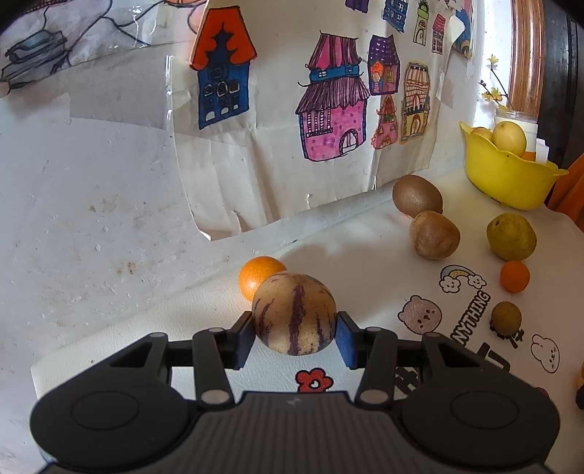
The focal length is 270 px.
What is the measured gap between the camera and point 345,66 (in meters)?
0.184

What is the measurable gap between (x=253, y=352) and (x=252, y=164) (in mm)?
126

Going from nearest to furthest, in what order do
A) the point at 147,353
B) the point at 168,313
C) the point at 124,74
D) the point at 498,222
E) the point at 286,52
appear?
the point at 147,353 → the point at 124,74 → the point at 286,52 → the point at 168,313 → the point at 498,222

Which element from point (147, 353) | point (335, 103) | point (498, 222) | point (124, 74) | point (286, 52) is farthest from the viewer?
point (498, 222)

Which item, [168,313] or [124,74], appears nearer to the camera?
[124,74]

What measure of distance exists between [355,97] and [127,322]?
0.263 meters

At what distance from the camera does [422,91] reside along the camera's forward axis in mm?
267

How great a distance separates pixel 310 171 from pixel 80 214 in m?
0.176

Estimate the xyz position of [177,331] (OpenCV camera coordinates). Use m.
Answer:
(-0.081, 0.054, 0.169)

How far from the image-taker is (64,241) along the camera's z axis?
0.409ft

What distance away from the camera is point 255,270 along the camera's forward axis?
0.189 m

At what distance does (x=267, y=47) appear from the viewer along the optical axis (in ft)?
0.463

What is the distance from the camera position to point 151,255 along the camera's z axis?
17.4 cm

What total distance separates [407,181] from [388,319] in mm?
175

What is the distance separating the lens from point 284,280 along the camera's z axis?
0.462ft

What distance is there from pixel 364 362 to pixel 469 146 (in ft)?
1.417

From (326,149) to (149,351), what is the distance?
201 mm

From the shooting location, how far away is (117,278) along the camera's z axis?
16.2 centimetres

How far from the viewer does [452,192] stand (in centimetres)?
36.5

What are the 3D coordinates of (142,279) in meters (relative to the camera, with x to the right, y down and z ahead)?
(-0.112, 0.020, 0.176)

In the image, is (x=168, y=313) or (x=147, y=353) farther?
(x=168, y=313)

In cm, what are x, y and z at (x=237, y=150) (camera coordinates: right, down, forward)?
(-3.8, -6.9, 17.1)

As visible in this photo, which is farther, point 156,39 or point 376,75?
point 376,75
